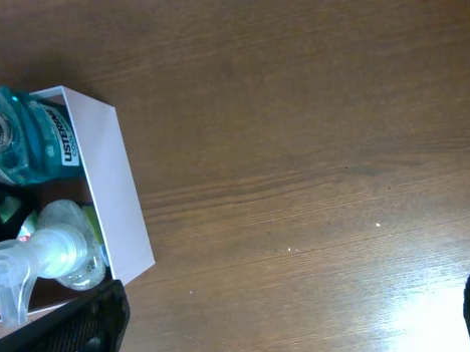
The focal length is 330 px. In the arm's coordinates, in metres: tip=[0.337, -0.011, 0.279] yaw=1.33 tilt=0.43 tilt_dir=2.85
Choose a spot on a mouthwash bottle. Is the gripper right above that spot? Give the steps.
Mouthwash bottle: at (19, 130)
Going straight down, the gripper lands at: (279, 210)
Gap right in the picture ~ -0.198 m
Gap up in the picture ~ 0.072 m
Picture right, in the arm's axes = (cos(yaw), sin(yaw)) = (cos(1.33), sin(1.33)) = (0.238, 0.971)
Picture up, in the arm's axes = (-sin(yaw), cos(yaw)) = (-0.971, 0.238)
Move = gap right * picture right + gap up * picture up = -0.198 * (0.238, 0.971) + 0.072 * (-0.971, 0.238) = (-0.117, -0.175) m
Target = tip + move = (0.337, -0.011) + (-0.117, -0.175) = (0.220, -0.186) m
Distance to move = sqrt((-0.117)**2 + (-0.175)**2) = 0.211 m
Lined up (within 0.02 m)? 0.211 >= 0.02, so no
